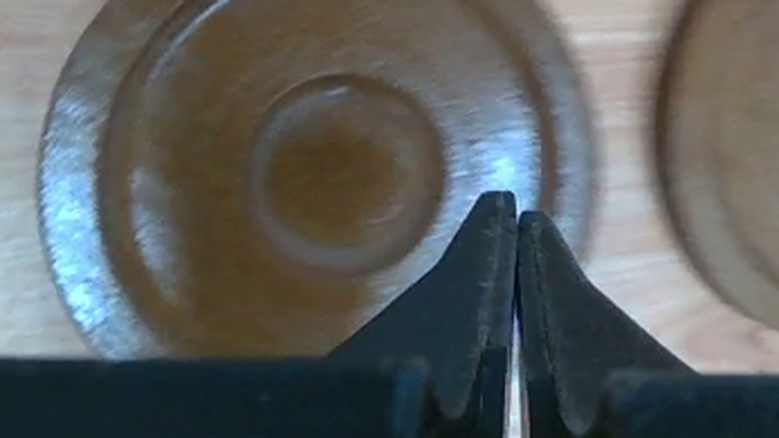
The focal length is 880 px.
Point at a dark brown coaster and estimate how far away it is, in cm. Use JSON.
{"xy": [283, 115], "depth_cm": 17.0}
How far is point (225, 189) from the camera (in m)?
0.166
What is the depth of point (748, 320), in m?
0.220
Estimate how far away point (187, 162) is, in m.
0.163
